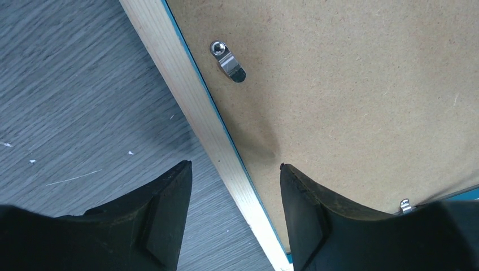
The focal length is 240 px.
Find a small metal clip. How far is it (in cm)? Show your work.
Pixel: (230, 65)
Opposite edges: (213, 42), (242, 81)
Size in the image = √((242 − 213)² + (81 − 42)²) = 49 px
Physical size ≈ 2.5 cm
Depth = focal length × physical size ÷ size in the image = 240 × 2.5 ÷ 49 = 12.2 cm
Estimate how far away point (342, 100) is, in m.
0.143
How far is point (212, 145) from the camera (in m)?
0.138
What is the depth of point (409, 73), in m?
0.139
